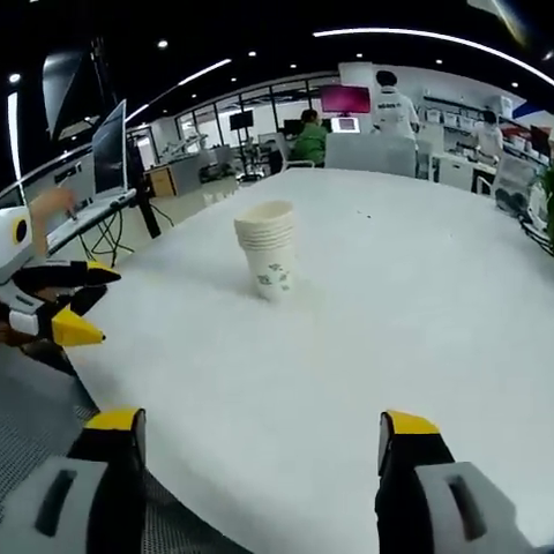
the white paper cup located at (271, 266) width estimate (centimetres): 5.6
